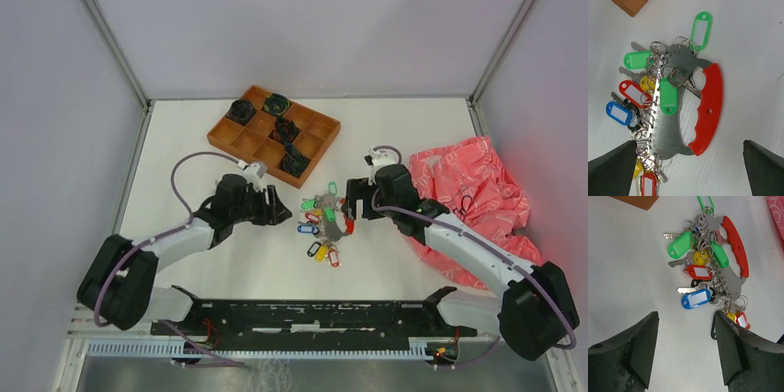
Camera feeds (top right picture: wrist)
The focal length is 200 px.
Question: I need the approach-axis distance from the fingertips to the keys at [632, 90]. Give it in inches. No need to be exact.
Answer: 5

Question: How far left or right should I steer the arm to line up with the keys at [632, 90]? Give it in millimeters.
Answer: left by 79

